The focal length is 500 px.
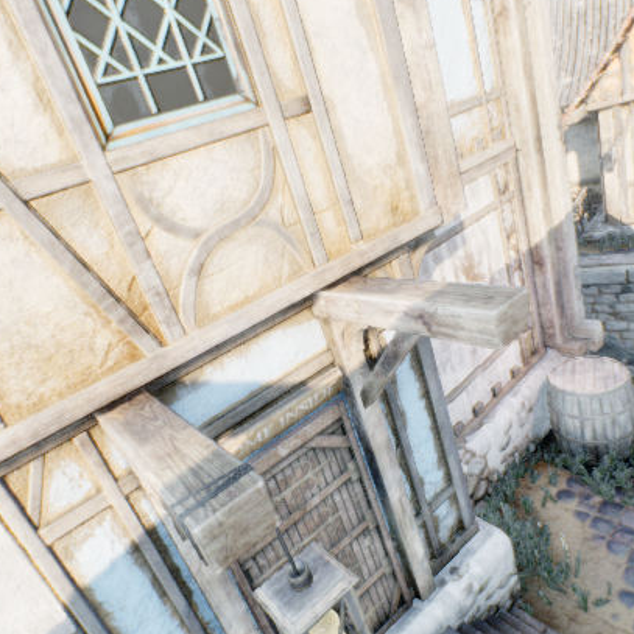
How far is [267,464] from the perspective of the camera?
321cm

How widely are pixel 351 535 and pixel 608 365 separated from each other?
447 centimetres

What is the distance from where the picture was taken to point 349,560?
3756mm

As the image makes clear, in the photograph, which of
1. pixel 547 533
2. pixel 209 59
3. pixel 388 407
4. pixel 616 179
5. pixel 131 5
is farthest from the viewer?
pixel 616 179

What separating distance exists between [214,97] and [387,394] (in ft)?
7.76

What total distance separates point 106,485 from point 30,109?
1.86m

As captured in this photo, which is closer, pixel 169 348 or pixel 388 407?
pixel 169 348

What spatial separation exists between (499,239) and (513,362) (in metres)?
1.71

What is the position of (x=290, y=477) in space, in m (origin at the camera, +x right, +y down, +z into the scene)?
(-0.18, 1.10, 3.35)

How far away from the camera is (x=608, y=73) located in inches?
449

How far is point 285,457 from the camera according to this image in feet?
10.9

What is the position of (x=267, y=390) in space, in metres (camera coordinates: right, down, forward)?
(-0.32, 0.48, 3.20)

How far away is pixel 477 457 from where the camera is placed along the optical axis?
236 inches

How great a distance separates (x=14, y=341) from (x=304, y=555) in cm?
156

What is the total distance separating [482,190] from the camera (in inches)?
235

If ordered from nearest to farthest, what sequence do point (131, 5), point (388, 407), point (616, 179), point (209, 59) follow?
1. point (131, 5)
2. point (209, 59)
3. point (388, 407)
4. point (616, 179)

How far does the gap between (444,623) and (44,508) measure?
3427mm

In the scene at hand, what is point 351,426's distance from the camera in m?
3.59

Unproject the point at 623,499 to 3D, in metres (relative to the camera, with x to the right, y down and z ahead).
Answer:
(3.51, 2.09, 5.55)

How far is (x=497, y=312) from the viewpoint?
84.8 inches

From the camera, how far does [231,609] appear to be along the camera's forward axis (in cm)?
309

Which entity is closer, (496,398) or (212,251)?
(212,251)

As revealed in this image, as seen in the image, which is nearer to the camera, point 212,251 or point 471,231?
point 212,251
